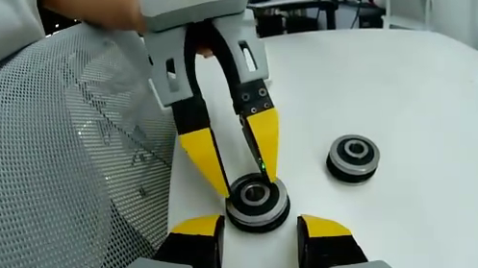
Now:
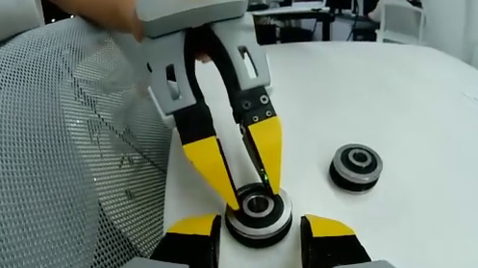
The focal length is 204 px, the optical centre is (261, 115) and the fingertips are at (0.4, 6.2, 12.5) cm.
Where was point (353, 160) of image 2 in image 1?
[349, 152]
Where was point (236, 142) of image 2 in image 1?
[236, 133]
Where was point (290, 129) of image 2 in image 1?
[288, 119]
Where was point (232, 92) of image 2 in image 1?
[232, 85]
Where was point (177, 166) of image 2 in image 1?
[179, 160]
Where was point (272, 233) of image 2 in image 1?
[269, 220]
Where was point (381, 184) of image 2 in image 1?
[378, 175]
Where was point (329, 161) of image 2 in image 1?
[326, 152]
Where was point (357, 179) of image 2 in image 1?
[353, 170]
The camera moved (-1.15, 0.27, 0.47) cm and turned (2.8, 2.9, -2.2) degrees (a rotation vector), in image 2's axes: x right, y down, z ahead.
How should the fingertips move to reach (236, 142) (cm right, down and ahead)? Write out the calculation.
In image 1: (236, 133)
Lens distortion: too large to triangulate
Depth ≈ 20.3 cm
Right of the camera = (x - centre x) * depth / focal length = (236 - 261) * 20.3 / 204 = -2.5 cm
Down from the camera = (y - centre y) * depth / focal length = (142 - 115) * 20.3 / 204 = 2.7 cm
From the fingertips = (right, down, depth) - fingertips = (-2.5, 2.7, 20.3) - (0.4, 6.2, 12.5) = (-2.9, -3.5, 7.8) cm
If I closed now, would that point be between the fingertips? no
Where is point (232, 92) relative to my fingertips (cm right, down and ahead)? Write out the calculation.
In image 1: (232, 85)
Lens distortion: small
Without the rotation = (232, 85) rotated by (-2.8, -2.9, 2.2) degrees = (223, 94)
Shift in x = 223 - 232 = -9 px, too small to triangulate
Depth ≈ 13.1 cm
Right of the camera = (x - centre x) * depth / focal length = (232 - 261) * 13.1 / 204 = -1.9 cm
Down from the camera = (y - centre y) * depth / focal length = (92 - 115) * 13.1 / 204 = -1.5 cm
From the fingertips = (right, down, depth) - fingertips = (-1.9, -1.5, 13.1) - (0.4, 6.2, 12.5) = (-2.3, -7.7, 0.6) cm
If I closed now, would that point be between the fingertips? no
